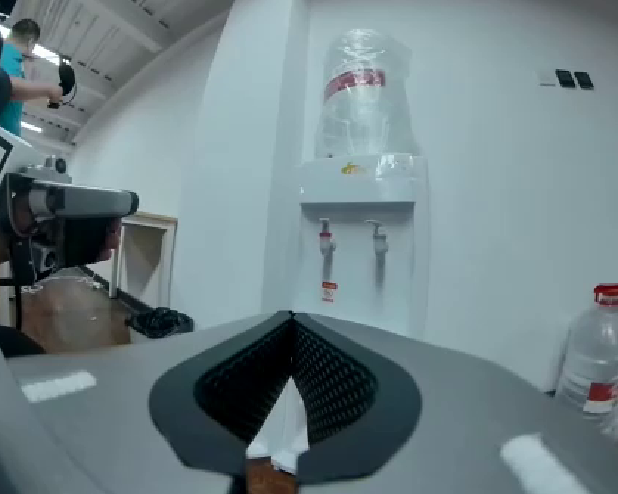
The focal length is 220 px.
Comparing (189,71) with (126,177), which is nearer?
(189,71)

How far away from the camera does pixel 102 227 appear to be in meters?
0.180

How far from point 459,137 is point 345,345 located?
97.2 centimetres

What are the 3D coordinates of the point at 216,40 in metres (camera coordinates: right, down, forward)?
(-0.802, -1.759, 1.308)

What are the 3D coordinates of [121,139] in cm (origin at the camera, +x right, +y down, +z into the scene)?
(-223.8, -119.7, 191.4)

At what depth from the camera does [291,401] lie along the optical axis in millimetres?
547

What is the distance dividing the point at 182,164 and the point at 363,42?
1420 millimetres

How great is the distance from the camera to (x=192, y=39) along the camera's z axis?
1.428 meters

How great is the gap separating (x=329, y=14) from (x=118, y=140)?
8.872 feet

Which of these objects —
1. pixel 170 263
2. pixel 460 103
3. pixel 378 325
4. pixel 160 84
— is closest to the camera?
pixel 378 325

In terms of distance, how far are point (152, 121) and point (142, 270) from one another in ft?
4.625

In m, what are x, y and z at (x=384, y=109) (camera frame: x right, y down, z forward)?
(0.192, -0.332, 0.467)

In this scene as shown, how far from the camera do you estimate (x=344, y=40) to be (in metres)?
0.476

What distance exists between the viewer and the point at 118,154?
190.2 cm

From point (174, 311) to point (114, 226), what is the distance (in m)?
0.907

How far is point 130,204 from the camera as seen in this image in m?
0.173

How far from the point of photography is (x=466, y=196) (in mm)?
719

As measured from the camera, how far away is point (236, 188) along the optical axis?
32.79 inches

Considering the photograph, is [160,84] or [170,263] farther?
[160,84]

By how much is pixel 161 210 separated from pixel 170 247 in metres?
0.404

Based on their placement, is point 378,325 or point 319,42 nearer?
point 378,325

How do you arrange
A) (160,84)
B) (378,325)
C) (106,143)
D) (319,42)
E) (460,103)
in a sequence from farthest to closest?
(106,143) → (160,84) → (319,42) → (460,103) → (378,325)

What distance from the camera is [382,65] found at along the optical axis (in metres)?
0.455
